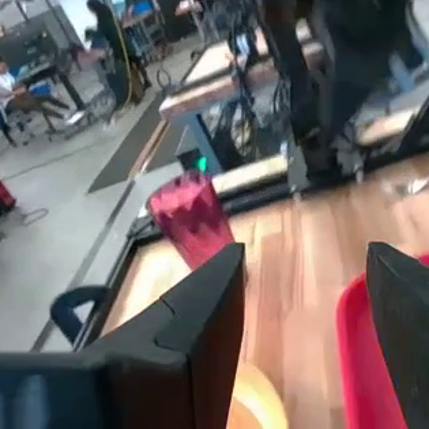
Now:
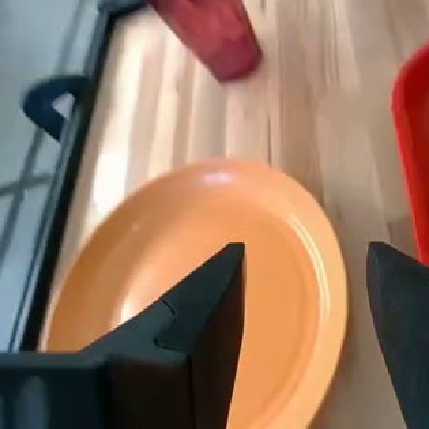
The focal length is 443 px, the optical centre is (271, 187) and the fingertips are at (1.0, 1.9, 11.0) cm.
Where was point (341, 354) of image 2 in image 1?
out of view
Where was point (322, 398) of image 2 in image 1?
out of view
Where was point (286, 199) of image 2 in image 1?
[250, 387]
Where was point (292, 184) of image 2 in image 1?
[258, 375]
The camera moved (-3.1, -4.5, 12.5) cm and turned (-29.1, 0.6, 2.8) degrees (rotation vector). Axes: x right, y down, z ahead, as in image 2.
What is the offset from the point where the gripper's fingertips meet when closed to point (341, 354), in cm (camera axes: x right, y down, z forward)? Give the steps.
Same point in image 1: out of view, so can't triangulate
Depth ≈ 26.3 cm
Right of the camera = (x − centre x) × depth ÷ focal length = (341 − 271) × 26.3 ÷ 443 = 4.2 cm
Down from the camera = (y − centre y) × depth ÷ focal length = (354 − 187) × 26.3 ÷ 443 = 9.9 cm
Offset = (right, down, depth) − fingertips = (4.2, 9.9, 26.3) − (1.0, 1.9, 11.0) = (3.2, 8.0, 15.3) cm
If I closed now, would that point be between the fingertips? no
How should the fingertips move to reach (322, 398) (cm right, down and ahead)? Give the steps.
Same point in image 1: out of view, so can't triangulate
Depth ≈ 25.4 cm
Right of the camera = (x − centre x) × depth ÷ focal length = (322 − 271) × 25.4 ÷ 443 = 2.9 cm
Down from the camera = (y − centre y) × depth ÷ focal length = (398 − 187) × 25.4 ÷ 443 = 12.1 cm
Offset = (right, down, depth) − fingertips = (2.9, 12.1, 25.4) − (1.0, 1.9, 11.0) = (1.9, 10.2, 14.4) cm
If I closed now, would that point be between the fingertips? no
